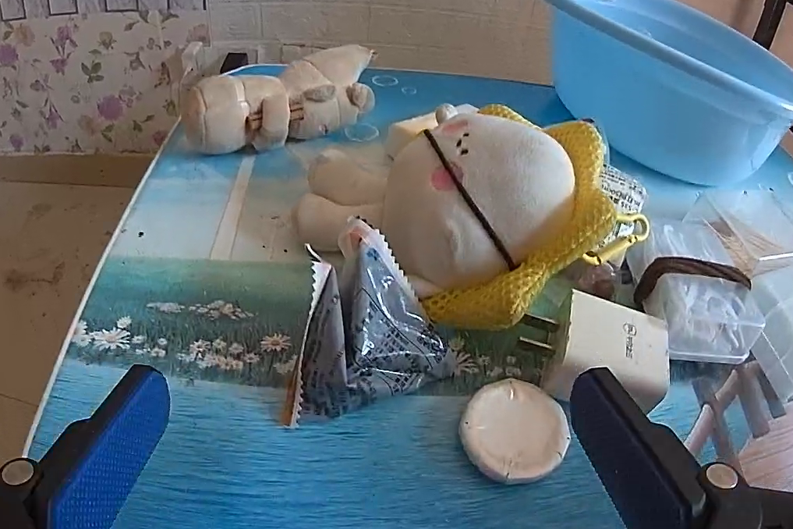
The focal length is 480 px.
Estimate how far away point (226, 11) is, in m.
0.787
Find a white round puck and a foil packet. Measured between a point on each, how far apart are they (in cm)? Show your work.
White round puck: pixel (514, 433), depth ≈ 14.4 cm
Foil packet: pixel (371, 345), depth ≈ 15.1 cm
Difference in the image plane ≈ 5.7 cm
Depth difference = 15.1 - 14.4 = 0.7 cm
Distance = sqrt(difference in the image plane^2 + depth difference^2) = sqrt(5.7^2 + 0.7^2) = 5.7 cm
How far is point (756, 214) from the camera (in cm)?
26.9
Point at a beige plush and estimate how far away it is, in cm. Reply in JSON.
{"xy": [315, 95], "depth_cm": 25.1}
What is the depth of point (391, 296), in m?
0.160
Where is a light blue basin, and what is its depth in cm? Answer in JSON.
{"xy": [678, 91], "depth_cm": 22.6}
